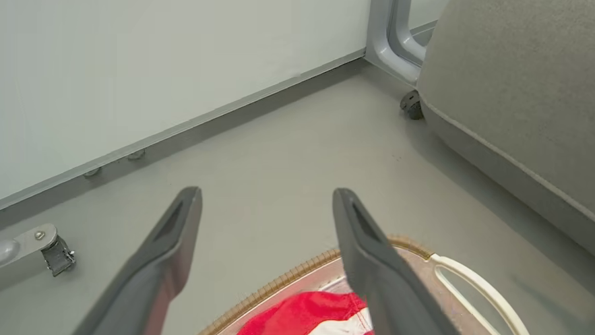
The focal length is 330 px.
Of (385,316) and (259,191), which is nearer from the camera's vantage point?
(385,316)

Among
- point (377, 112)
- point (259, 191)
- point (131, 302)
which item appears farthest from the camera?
point (377, 112)

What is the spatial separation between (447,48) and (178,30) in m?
0.434

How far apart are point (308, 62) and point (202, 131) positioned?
28.8 cm

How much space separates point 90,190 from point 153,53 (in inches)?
13.01

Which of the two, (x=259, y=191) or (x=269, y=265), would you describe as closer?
(x=269, y=265)

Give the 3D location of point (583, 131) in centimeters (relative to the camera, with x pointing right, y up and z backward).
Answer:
(33.3, 4.2, -41.1)

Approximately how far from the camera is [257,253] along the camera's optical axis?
545mm

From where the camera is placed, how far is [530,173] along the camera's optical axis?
48.5 centimetres

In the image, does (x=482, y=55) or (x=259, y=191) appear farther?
(x=259, y=191)

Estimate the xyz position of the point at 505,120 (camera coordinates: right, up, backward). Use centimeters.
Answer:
(28.8, 6.4, -49.0)

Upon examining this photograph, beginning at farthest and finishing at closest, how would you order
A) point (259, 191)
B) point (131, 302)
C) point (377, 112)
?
point (377, 112) → point (259, 191) → point (131, 302)

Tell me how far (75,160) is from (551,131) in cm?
75.5

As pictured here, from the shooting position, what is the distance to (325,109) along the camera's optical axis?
2.651 ft

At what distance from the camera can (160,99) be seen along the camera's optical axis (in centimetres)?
61.2

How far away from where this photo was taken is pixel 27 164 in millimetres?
534

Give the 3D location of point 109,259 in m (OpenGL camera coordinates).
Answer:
(-0.340, -0.165, -0.544)

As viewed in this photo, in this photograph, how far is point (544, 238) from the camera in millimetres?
548

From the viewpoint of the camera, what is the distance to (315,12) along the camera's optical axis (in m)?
0.697

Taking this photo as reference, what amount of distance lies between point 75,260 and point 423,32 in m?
0.958

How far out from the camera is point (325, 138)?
2.423ft

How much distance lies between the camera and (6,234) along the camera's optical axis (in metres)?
0.582

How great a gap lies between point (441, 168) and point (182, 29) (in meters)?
0.540
